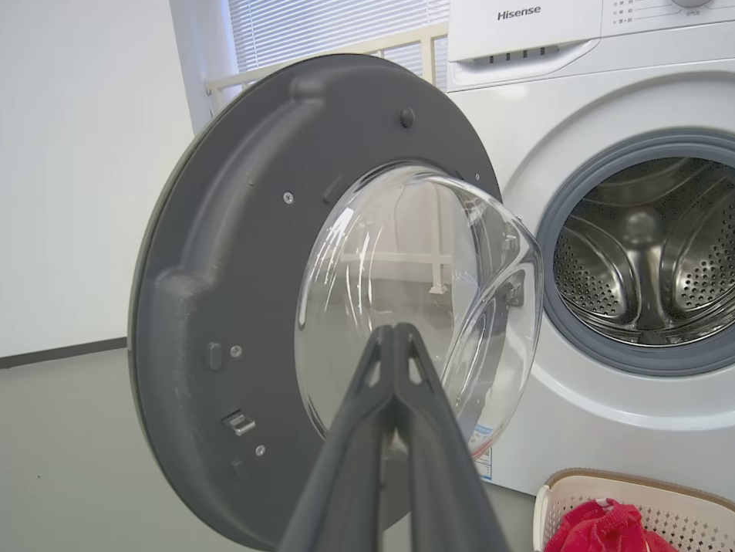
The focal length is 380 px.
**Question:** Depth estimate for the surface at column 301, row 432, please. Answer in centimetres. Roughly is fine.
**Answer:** Close to 26 cm.

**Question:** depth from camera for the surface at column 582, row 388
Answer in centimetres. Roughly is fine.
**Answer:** Maybe 54 cm.

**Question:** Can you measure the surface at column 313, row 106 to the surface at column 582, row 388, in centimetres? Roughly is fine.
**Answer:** It's about 55 cm.

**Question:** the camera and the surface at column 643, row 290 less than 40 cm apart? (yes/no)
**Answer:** no

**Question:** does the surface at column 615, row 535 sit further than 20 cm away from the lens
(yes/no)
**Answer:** yes

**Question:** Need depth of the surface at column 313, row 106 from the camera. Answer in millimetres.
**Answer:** 244 mm or so.

